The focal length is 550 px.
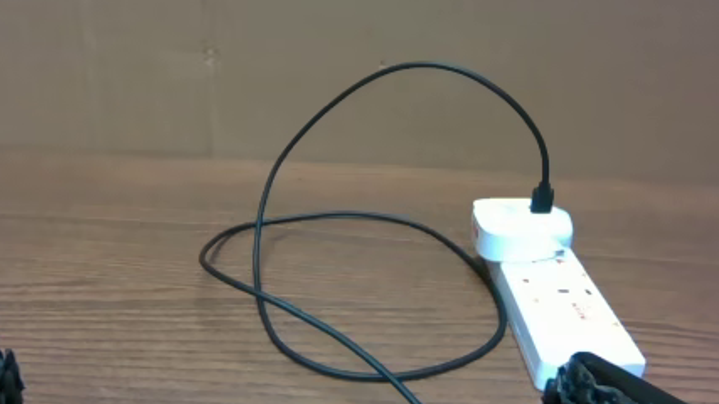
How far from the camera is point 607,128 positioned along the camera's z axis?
613mm

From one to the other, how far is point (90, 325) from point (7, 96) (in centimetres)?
40.3

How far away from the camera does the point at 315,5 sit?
22.12 inches

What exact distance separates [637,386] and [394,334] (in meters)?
0.30

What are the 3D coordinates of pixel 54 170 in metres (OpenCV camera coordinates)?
(-0.345, -0.035, 0.582)

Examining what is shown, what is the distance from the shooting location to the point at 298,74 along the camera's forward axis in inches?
23.38

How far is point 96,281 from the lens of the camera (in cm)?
41.0

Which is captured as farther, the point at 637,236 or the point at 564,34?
the point at 564,34

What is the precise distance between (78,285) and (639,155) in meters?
0.57

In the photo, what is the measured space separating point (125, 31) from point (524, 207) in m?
0.45

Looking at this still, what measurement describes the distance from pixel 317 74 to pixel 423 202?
0.594 feet

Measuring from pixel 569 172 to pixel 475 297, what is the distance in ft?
0.91

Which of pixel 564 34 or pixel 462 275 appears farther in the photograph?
pixel 564 34

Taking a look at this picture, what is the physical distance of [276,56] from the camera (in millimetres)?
585

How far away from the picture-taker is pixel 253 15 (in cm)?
56.7

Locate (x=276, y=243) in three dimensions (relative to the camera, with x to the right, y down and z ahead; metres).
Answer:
(-0.073, 0.036, 0.475)

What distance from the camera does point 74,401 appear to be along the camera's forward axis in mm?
308

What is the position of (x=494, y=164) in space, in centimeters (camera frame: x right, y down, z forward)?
(14.9, -4.3, 63.5)

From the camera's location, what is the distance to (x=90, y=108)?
615 millimetres

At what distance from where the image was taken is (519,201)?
435 mm

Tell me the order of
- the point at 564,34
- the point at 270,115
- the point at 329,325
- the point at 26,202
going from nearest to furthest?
the point at 329,325 → the point at 26,202 → the point at 564,34 → the point at 270,115

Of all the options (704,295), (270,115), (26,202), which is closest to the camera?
(704,295)

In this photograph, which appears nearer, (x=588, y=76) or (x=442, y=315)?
(x=442, y=315)
